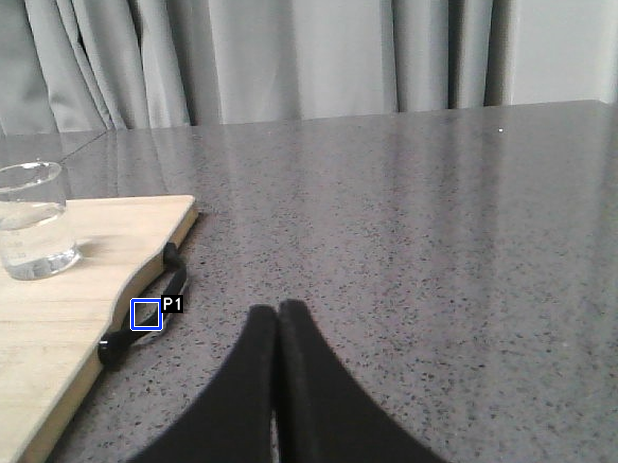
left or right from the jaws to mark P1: left
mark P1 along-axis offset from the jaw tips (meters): 0.160
